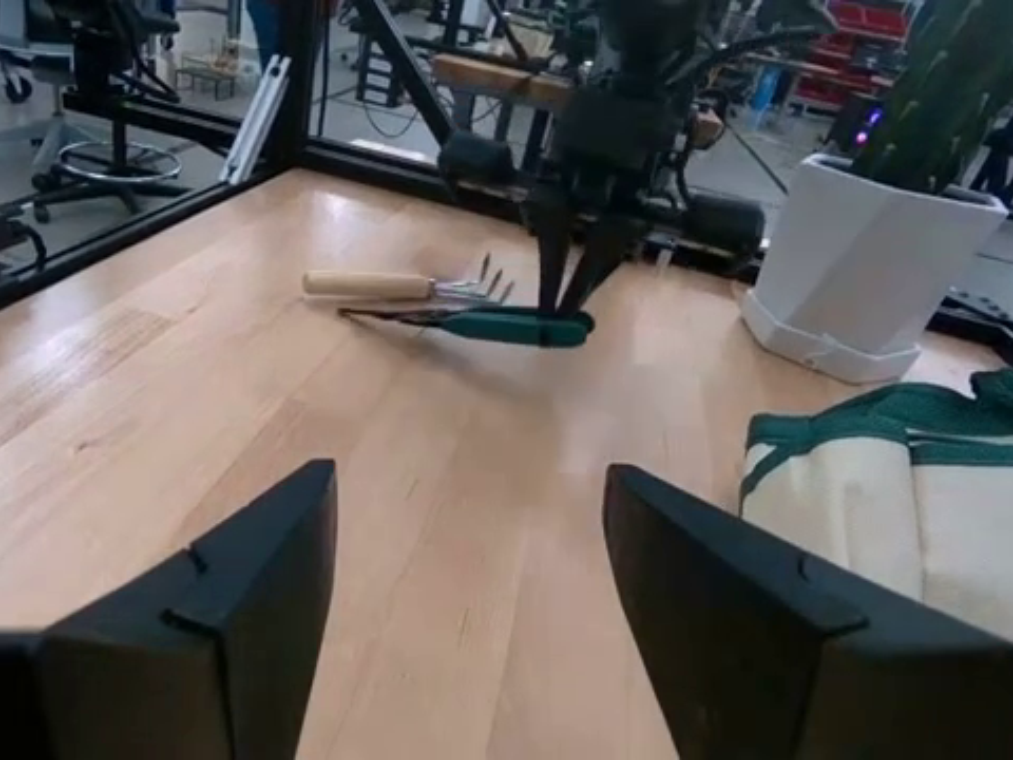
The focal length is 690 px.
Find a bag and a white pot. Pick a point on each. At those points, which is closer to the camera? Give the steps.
Bag: pixel (927, 484), depth ≈ 22.5 cm
White pot: pixel (874, 243), depth ≈ 46.6 cm
Compare the depths: 22.5 < 46.6
Closer: bag
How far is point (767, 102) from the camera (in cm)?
419.8
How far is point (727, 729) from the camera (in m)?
0.073
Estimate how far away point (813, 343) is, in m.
0.514
